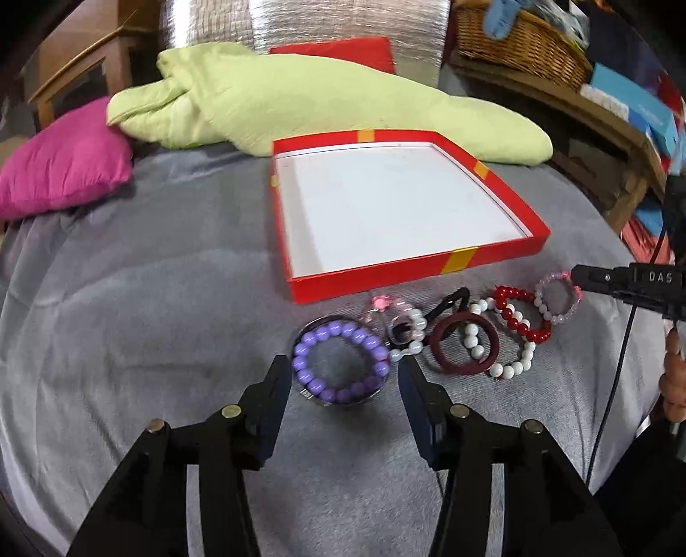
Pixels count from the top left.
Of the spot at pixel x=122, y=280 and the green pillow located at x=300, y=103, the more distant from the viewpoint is the green pillow located at x=300, y=103.
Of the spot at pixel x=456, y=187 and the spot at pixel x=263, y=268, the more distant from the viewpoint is the spot at pixel x=456, y=187.
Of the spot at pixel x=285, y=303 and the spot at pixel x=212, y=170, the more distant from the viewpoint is the spot at pixel x=212, y=170.
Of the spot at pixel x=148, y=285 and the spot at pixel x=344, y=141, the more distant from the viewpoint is the spot at pixel x=344, y=141.
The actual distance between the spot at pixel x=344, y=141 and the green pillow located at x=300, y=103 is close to 89 millimeters.
